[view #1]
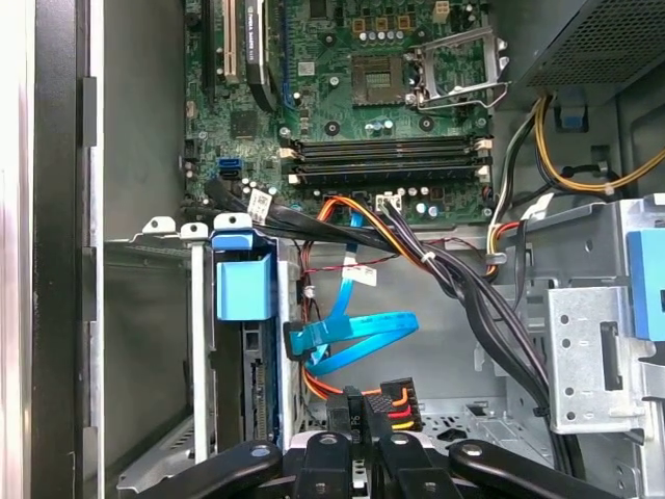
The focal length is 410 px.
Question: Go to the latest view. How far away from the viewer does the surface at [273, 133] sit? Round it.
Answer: I'd estimate 0.33 m.

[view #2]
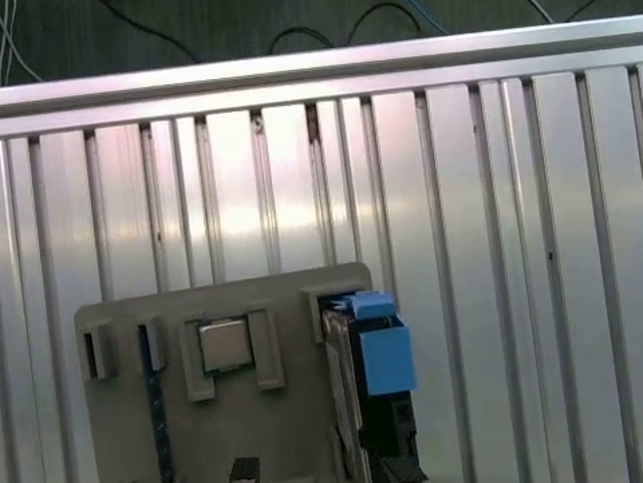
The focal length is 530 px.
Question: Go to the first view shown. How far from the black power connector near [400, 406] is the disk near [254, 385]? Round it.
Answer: It comes to 0.07 m.

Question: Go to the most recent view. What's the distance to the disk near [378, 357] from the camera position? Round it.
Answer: Around 0.22 m.

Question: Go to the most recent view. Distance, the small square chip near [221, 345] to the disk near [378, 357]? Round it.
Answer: Best guess: 0.16 m.

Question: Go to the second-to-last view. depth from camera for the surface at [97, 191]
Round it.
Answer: The camera is 0.18 m from the surface at [97, 191].

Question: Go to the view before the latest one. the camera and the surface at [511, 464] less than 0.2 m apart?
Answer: yes

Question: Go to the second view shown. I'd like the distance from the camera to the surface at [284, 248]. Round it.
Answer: Approximately 0.38 m.

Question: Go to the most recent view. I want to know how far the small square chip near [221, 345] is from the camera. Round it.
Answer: It's roughly 0.35 m from the lens.

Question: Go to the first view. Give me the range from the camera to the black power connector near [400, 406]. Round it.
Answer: The depth is 0.18 m.

